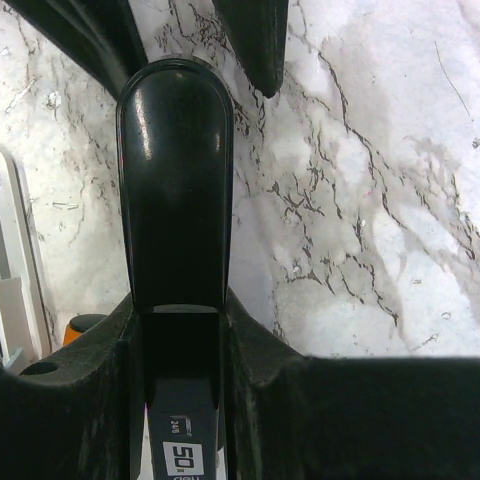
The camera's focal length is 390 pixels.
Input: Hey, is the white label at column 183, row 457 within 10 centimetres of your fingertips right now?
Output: Yes.
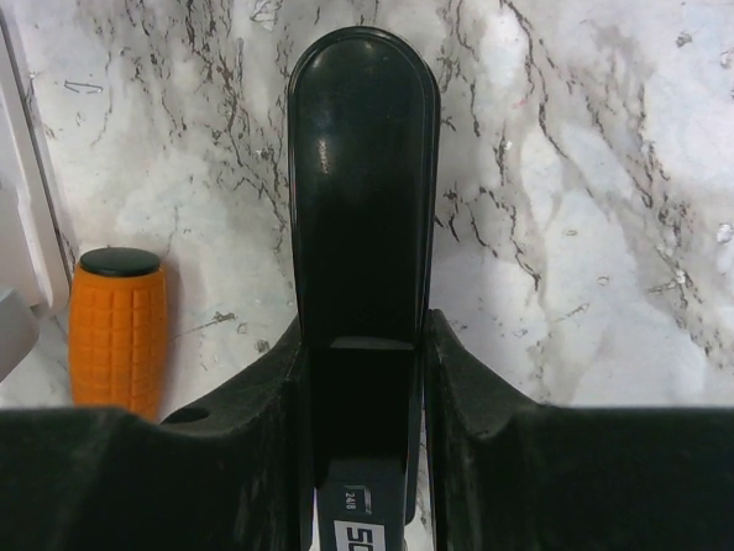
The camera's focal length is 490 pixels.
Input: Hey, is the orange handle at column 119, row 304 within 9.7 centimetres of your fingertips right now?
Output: Yes.
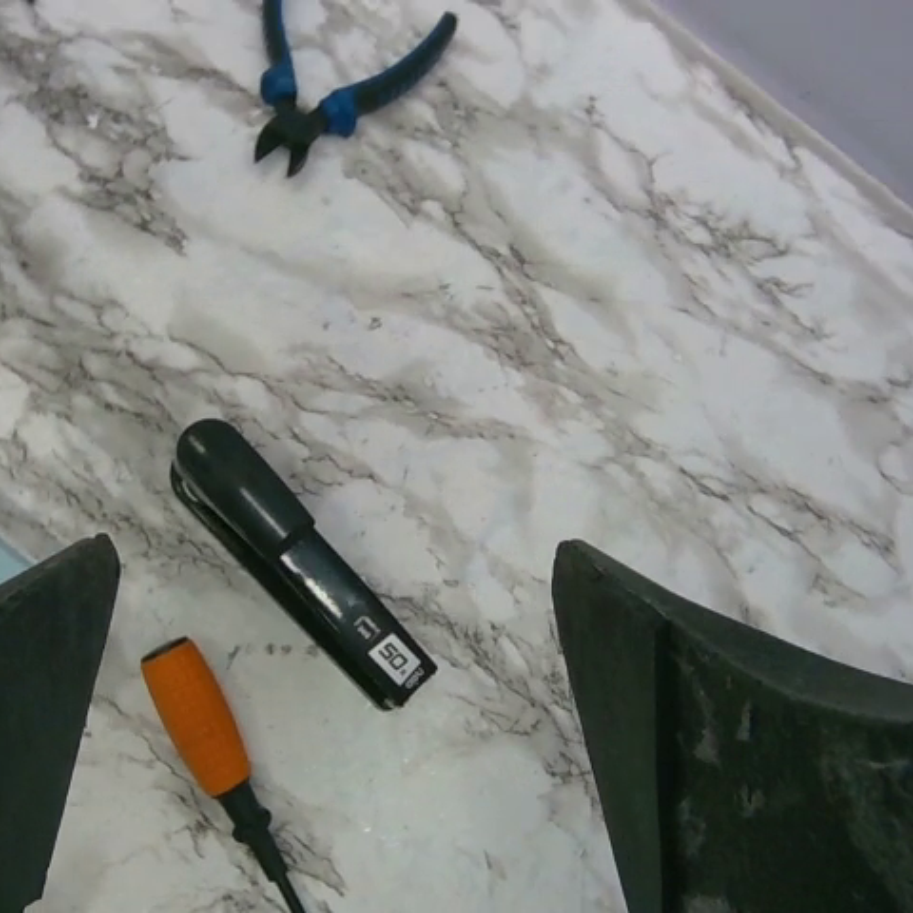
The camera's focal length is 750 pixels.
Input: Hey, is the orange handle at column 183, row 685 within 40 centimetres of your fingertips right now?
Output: Yes.
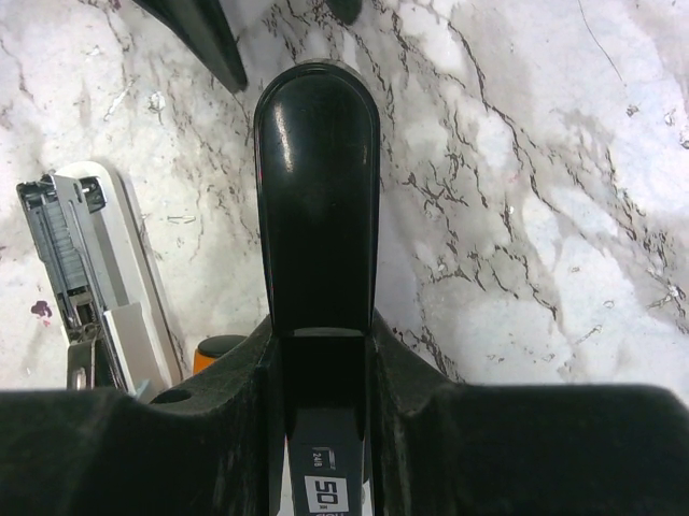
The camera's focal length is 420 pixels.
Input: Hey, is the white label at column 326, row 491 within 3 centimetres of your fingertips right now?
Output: No.
